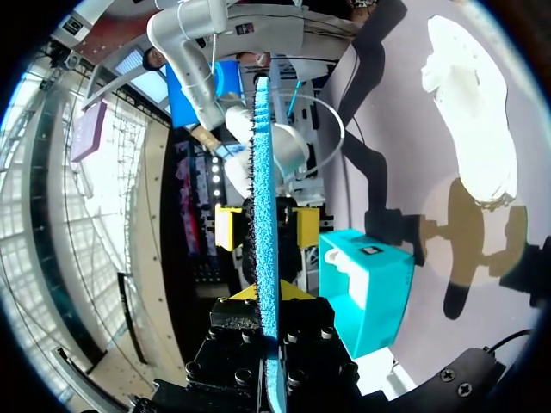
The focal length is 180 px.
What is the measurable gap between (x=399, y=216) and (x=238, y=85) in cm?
149.3

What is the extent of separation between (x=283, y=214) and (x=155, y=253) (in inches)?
237.33

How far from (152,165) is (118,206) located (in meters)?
1.71

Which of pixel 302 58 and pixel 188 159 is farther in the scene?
pixel 188 159

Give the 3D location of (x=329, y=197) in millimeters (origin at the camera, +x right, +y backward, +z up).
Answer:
(284, -900, 67)

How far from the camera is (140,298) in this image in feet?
13.56

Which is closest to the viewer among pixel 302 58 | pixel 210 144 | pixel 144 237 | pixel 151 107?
pixel 302 58

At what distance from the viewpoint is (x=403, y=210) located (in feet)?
1.18

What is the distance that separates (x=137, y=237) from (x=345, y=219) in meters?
5.88

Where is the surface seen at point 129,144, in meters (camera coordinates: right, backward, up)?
(-4.256, -3.863, 1.964)

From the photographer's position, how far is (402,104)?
0.919 ft

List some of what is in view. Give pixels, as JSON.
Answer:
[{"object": "insole", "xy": [263, 216]}]

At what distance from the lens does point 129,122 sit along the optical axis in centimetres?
345.7

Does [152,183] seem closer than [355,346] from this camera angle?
No

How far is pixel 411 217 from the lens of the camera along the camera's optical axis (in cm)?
32.9

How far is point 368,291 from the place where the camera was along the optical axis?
0.31 meters

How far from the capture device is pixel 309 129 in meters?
3.40

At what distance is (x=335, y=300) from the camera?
0.66 metres
